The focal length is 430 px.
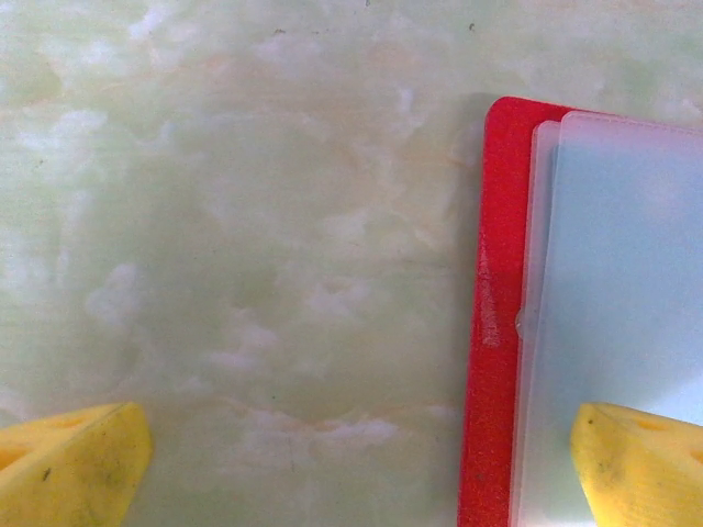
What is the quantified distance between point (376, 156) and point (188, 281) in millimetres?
54

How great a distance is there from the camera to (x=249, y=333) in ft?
0.327

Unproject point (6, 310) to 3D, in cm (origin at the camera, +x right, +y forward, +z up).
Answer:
(-7.7, 9.5, -1.0)

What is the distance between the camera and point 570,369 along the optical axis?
0.104 m

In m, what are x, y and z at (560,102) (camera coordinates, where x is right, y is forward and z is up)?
(0.056, 0.116, 0.043)

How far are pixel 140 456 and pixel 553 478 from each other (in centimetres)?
9.5

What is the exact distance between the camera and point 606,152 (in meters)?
0.111

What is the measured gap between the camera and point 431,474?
0.100 meters

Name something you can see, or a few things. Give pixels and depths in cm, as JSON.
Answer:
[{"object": "card holder", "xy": [489, 329], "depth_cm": 10.4}]

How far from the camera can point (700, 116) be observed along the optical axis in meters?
0.120

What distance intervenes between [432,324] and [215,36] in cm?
8.9

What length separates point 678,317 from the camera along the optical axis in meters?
0.107

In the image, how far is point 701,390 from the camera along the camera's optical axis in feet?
0.348

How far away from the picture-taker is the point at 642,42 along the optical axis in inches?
4.75

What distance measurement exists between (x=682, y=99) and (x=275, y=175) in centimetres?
11.5
